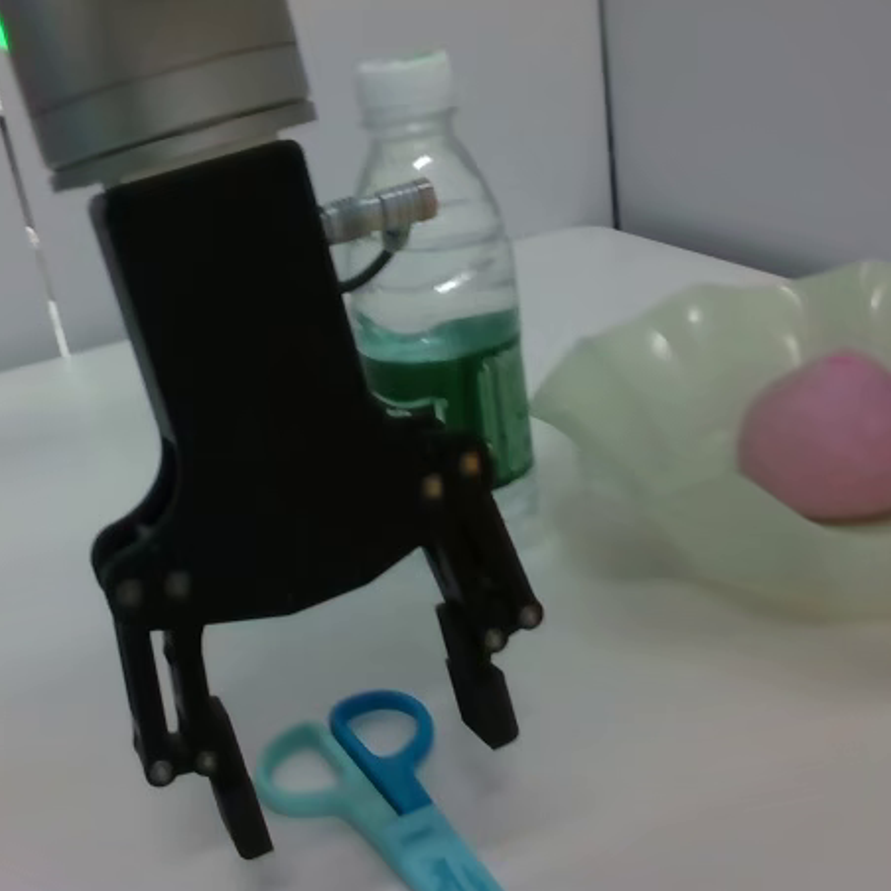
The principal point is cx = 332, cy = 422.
<question>pos of the scissors relative to cam, x right, y down, z forward, in inches</question>
<answer>(0.5, 3.9, 12.4)</answer>
